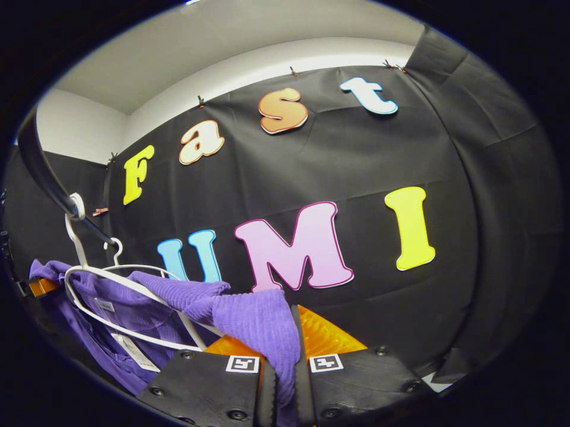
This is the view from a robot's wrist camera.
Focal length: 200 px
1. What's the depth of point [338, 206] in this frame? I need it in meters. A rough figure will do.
0.55 m
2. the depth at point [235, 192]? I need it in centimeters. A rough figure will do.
64 cm
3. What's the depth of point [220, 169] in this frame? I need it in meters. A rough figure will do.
0.66 m
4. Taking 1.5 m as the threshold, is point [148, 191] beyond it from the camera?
No
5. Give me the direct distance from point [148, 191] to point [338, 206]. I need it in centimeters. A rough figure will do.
81 cm
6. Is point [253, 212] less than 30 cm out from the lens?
No
